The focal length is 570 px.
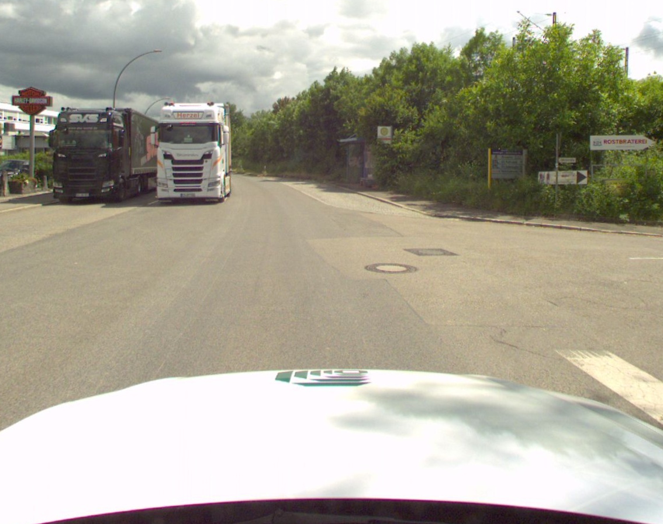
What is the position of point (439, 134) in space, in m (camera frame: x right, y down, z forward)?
(5.01, -5.84, 25.72)

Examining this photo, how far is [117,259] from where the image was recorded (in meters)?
9.12

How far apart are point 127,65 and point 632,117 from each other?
34.8 metres

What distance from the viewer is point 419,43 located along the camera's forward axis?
3270 centimetres

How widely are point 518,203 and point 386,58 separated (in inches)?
793

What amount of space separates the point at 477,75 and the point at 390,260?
59.9 feet

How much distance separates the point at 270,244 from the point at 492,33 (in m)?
18.8

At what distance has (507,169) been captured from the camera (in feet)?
67.2

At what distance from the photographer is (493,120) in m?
22.2

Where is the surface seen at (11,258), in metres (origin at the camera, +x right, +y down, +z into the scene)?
(-5.31, -0.09, 9.41)

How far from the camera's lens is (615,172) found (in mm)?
19407

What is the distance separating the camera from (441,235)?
12.9 m

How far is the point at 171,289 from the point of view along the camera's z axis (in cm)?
720

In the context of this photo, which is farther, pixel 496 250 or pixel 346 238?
pixel 346 238

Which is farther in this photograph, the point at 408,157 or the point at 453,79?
the point at 408,157

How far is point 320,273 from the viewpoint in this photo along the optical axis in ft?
26.5

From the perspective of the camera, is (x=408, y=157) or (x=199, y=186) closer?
(x=199, y=186)

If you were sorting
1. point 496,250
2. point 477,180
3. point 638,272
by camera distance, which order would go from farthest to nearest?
point 477,180 > point 496,250 > point 638,272

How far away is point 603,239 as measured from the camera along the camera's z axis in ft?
44.7

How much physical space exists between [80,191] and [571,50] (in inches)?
765

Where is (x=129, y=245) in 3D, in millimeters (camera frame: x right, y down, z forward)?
(-3814, -333, 10689)

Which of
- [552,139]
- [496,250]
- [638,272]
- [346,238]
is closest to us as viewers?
[638,272]

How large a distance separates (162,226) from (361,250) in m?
5.90
